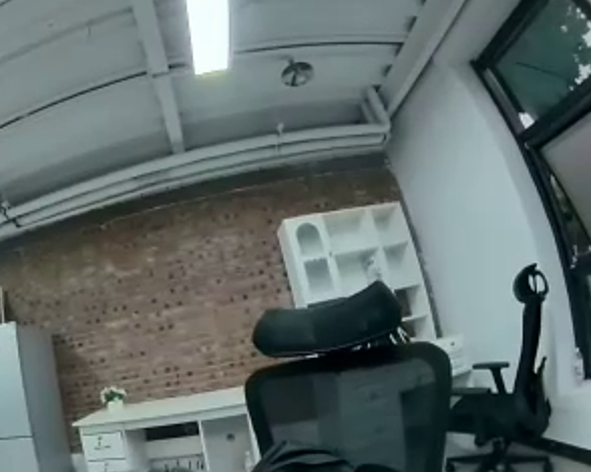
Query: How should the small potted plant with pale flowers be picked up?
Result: Gently, by its pot.
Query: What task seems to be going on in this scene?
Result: No clear task is visible; the camera simply looks across an office-like room.
Query: How far away from the viewer does the spot at column 308, row 462 sit, in m? Answer in JSON.
Result: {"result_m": 0.56}
Query: Which is the far one, the surface at column 314, row 320 or the surface at column 97, row 248? Answer in JSON.
Result: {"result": "surface at column 97, row 248"}
Query: What distance separates the surface at column 314, row 320 from the chair at column 354, row 394, in m? Answer in JSON.
Result: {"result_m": 0.21}
Query: How far does the camera sit from the chair at column 354, row 394, in m? Answer in JSON.
Result: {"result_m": 0.72}
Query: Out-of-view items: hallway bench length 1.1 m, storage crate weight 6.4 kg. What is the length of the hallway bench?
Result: 1.1 m
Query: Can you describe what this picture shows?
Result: A tilted view of a room with black mesh office chairs, white furniture, a brick wall, a white ceiling with a bright light, and dark-framed windows.
